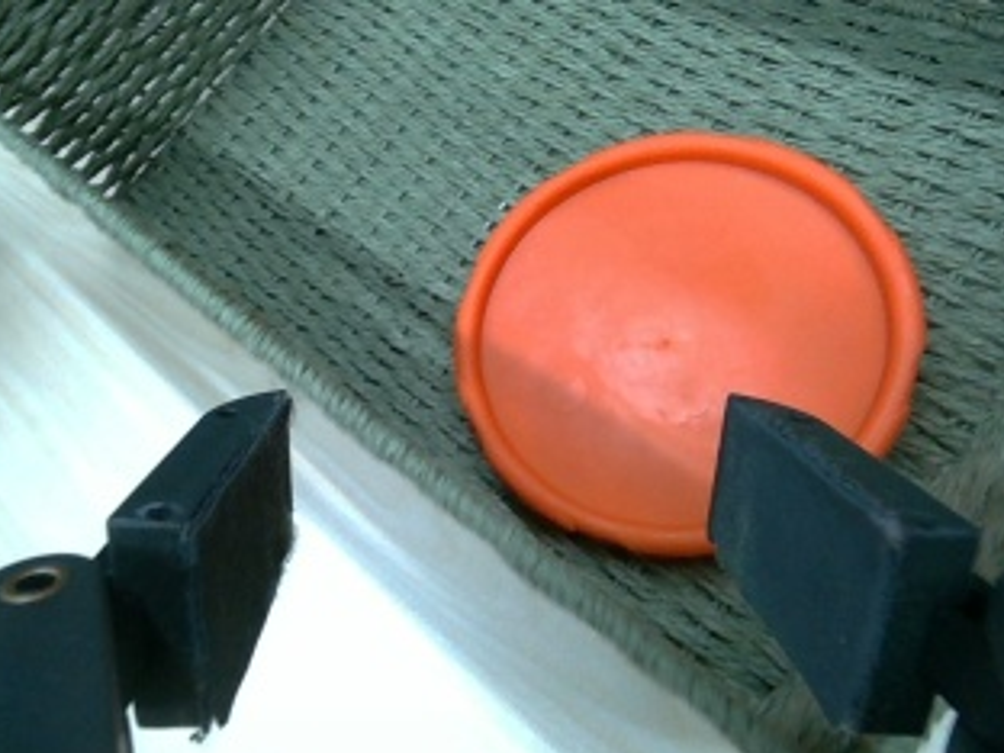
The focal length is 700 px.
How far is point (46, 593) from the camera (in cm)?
6.5
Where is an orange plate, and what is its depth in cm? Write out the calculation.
Position in the image: (693, 278)
Opposite edges: (483, 449), (880, 222)
Apparent size = √((880 − 483)² + (449 − 222)²) = 457 px
Physical size ≈ 14.7 cm
Distance = focal length × physical size ÷ apparent size = 700 × 14.7 ÷ 457 = 22.5 cm
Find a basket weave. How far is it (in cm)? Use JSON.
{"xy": [300, 149], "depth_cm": 34.7}
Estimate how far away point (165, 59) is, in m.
0.346
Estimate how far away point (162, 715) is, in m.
0.072
